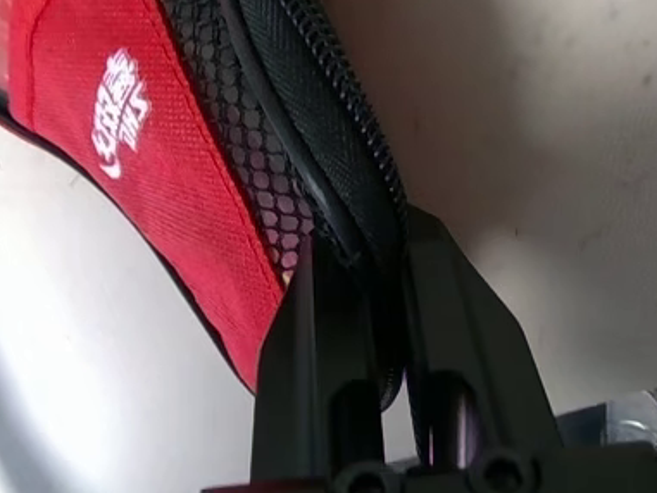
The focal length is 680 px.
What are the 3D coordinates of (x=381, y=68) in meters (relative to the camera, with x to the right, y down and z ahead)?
(0.013, -0.042, 0.156)

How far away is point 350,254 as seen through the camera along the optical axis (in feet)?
0.357

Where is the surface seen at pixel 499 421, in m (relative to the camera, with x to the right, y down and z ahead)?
(0.020, 0.021, 0.081)

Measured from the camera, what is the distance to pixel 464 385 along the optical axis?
8.8 centimetres

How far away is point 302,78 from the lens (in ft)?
0.359

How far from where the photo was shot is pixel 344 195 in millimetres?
108

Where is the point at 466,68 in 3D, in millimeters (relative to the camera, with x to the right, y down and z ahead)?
(30, -39, 143)

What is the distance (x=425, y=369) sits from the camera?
91mm

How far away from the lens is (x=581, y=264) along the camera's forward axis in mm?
141

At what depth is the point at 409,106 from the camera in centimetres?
15.5

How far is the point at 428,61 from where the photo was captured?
0.486ft

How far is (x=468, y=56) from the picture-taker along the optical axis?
0.142m
